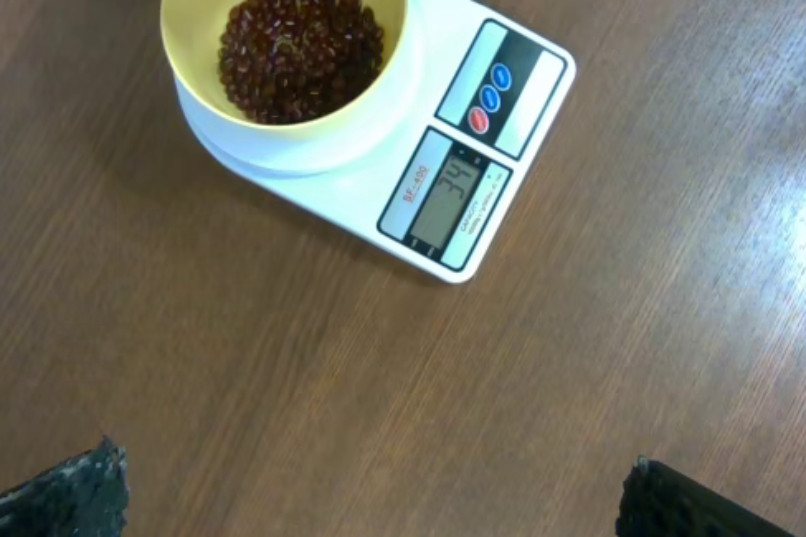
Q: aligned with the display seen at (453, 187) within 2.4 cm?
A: No
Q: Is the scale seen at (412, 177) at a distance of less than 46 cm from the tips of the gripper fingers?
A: Yes
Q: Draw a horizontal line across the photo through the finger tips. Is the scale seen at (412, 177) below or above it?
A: Above
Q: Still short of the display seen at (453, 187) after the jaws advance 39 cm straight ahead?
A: No
